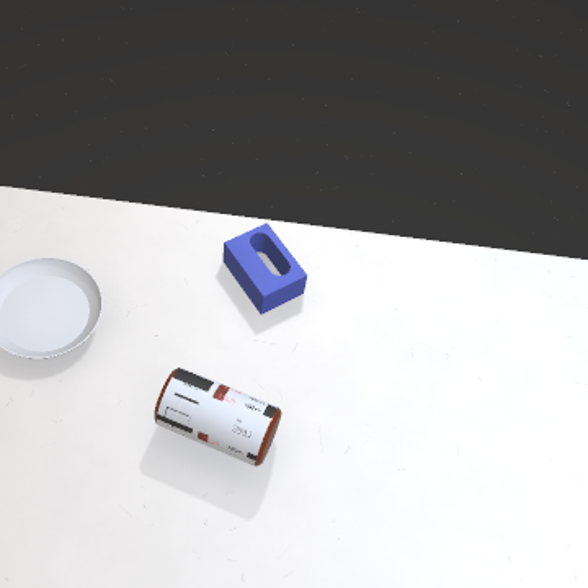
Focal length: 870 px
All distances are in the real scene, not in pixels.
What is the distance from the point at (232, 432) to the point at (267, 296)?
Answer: 185 millimeters.
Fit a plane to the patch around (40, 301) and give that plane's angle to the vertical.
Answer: 90°.
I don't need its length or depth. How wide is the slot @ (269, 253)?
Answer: 26 millimeters.
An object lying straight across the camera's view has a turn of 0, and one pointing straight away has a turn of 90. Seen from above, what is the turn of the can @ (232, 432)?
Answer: 21°.
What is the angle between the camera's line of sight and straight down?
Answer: 34°.
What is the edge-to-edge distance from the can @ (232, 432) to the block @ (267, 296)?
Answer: 123 millimeters.
